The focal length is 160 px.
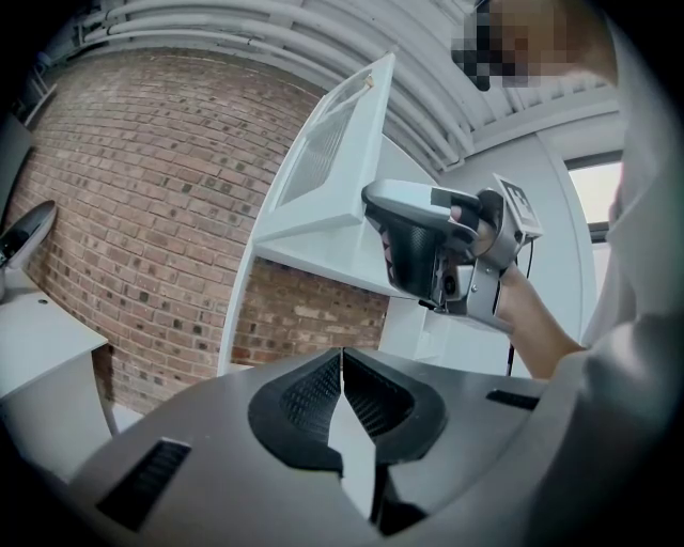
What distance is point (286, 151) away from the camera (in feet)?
2.267

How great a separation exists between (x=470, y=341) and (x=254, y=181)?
1.507 m

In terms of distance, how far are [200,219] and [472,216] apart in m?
0.805

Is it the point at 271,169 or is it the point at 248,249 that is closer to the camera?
the point at 248,249

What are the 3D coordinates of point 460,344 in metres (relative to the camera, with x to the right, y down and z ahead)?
(0.787, 0.490, 0.864)

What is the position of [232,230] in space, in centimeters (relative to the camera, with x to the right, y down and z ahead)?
(-44.3, -16.4, 58.2)

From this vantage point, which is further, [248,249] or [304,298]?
[304,298]

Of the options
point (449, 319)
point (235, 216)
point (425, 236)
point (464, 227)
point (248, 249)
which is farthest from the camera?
point (449, 319)

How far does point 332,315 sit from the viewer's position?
790 millimetres

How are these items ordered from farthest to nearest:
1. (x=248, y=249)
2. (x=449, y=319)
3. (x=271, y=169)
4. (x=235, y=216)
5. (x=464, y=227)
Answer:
(x=449, y=319), (x=271, y=169), (x=235, y=216), (x=248, y=249), (x=464, y=227)

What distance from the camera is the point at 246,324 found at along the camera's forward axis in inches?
23.42

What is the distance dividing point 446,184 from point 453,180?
0.288 ft

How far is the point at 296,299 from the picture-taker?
27.68 inches

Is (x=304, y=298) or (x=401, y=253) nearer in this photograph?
(x=401, y=253)

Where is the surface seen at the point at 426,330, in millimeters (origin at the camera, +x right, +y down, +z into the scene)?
(503, 353, 842)

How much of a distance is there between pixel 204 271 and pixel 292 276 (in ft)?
1.193

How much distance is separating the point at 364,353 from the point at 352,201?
0.413ft

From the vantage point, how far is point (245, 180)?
0.601m

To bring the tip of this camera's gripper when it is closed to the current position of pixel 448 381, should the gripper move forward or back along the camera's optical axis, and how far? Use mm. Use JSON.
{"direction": "back", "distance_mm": 55}

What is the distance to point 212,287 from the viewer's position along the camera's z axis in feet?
1.771

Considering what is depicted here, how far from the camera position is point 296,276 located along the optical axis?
0.704m

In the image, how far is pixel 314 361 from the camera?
0.086m

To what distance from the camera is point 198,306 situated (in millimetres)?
508

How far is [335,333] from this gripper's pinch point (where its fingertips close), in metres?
0.738

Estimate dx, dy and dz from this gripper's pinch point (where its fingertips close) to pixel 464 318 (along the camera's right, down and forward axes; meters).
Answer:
(0.101, -0.010, 0.009)

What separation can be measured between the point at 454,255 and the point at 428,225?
0.051 metres

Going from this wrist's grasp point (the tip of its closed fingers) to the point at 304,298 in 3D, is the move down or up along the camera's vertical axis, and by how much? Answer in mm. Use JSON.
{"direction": "down", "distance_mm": 77}
